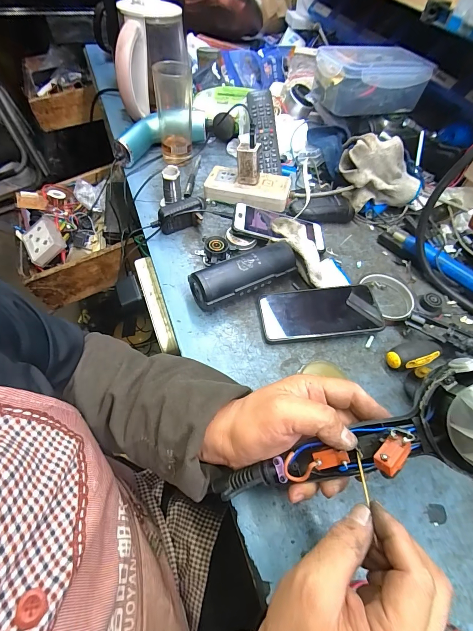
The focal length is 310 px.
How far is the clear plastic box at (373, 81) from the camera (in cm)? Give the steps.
Opposite edges: (314, 76), (432, 76)
Actual size across the view ≈ 23.4 cm
Apparent size = 432 - 314 = 118 px
Distance from the camera = focal length · actual size / apparent size = 310 · 23.4 / 118 = 61.5 cm
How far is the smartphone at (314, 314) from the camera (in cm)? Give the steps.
Opposite edges: (260, 320), (378, 307)
Actual size across the view ≈ 16.5 cm
Apparent size = √((378 - 260)² + (320 - 307)²) = 119 px
Distance from the camera = focal length · actual size / apparent size = 310 · 16.5 / 119 = 43.0 cm
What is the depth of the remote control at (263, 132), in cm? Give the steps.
Opposite edges: (258, 90), (270, 174)
Actual size across the view ≈ 16.4 cm
Apparent size = √((270 - 258)² + (174 - 90)²) = 85 px
Distance from the camera = focal length · actual size / apparent size = 310 · 16.4 / 85 = 59.8 cm
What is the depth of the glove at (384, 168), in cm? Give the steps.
Opposite edges: (345, 180), (418, 180)
Actual size across the view ≈ 13.1 cm
Apparent size = 418 - 345 = 73 px
Distance from the camera = focal length · actual size / apparent size = 310 · 13.1 / 73 = 55.6 cm
